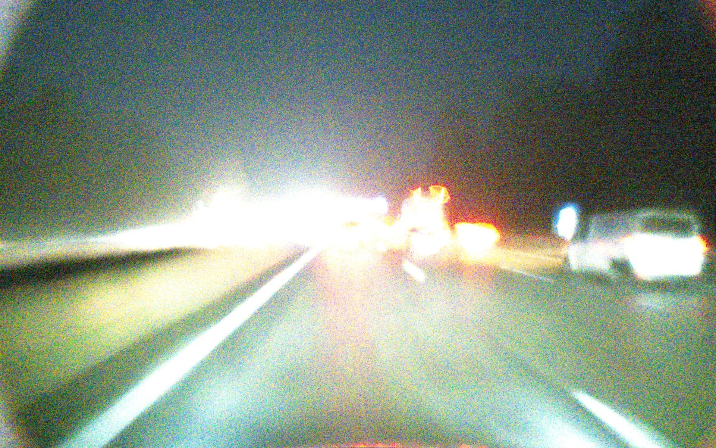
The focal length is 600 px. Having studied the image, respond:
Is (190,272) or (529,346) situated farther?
(190,272)

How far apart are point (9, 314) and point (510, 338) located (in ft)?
18.7

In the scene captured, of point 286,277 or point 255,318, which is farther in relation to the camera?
point 286,277

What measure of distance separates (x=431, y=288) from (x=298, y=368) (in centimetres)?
826

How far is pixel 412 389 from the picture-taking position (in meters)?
5.80

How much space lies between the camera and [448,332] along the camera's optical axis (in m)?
8.48

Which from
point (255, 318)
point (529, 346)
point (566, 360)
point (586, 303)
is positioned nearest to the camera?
point (566, 360)

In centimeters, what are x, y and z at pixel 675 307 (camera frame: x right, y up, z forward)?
(609, -161, 1176)

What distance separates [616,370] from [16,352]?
5863 millimetres

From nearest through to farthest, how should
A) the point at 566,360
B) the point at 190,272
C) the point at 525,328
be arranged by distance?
the point at 566,360, the point at 525,328, the point at 190,272

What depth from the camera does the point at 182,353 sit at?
6.81m

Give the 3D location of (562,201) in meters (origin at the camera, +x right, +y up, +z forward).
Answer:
(13.27, 1.19, 40.15)

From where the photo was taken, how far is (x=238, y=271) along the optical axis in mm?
15295

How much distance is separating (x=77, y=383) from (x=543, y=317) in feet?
22.5

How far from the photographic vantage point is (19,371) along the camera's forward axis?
5.10 metres

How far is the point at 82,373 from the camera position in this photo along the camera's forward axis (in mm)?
6007

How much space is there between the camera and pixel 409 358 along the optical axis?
7007 mm

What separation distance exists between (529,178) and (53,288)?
37.7 metres

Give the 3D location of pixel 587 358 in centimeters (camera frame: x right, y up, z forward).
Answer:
(259, -152, 699)

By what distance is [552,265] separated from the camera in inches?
1586

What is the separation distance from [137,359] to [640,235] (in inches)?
476

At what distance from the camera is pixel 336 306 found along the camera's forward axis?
11086 mm

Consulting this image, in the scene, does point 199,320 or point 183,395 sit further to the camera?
point 199,320
